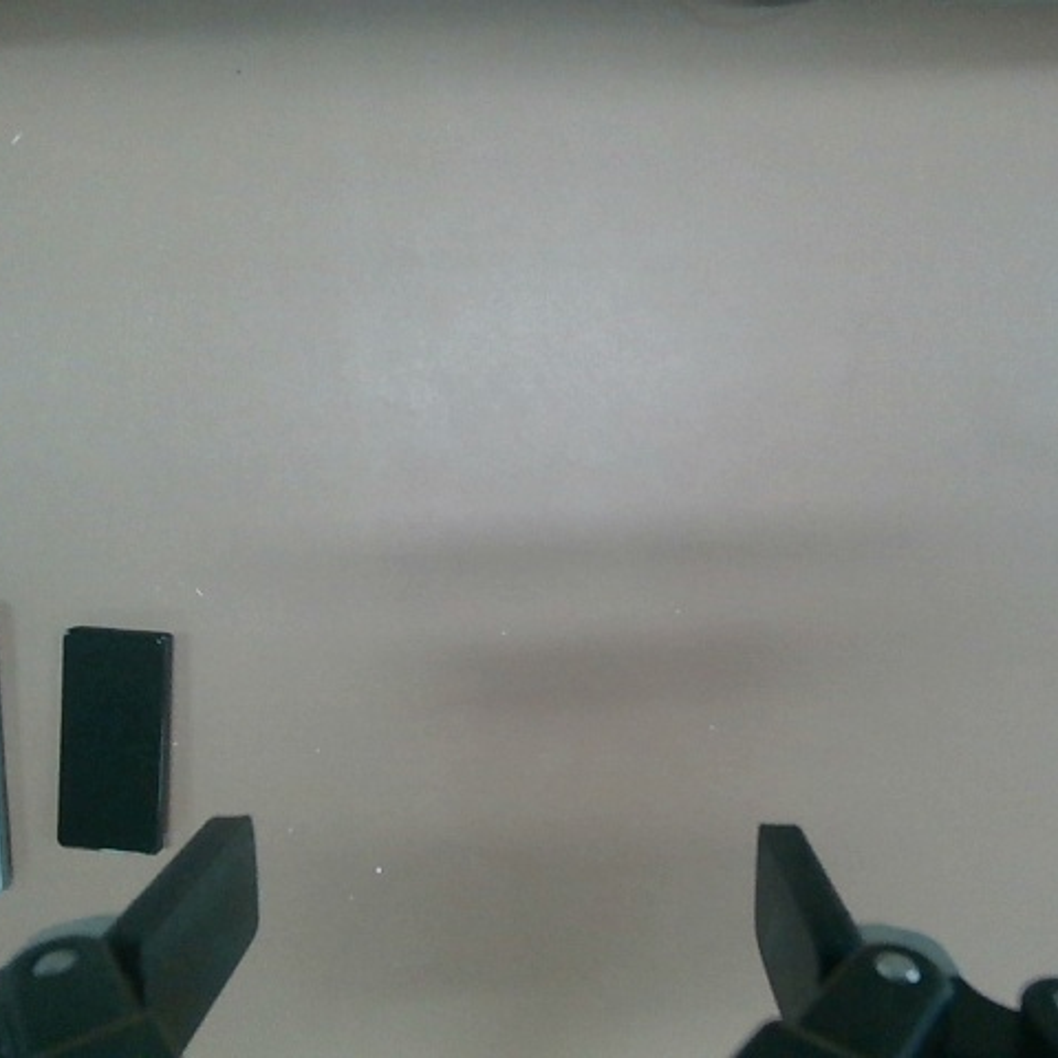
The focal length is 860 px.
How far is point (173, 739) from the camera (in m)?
0.593
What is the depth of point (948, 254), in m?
0.563
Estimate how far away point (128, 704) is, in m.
0.582
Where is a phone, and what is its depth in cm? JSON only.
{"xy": [115, 739], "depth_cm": 58.5}
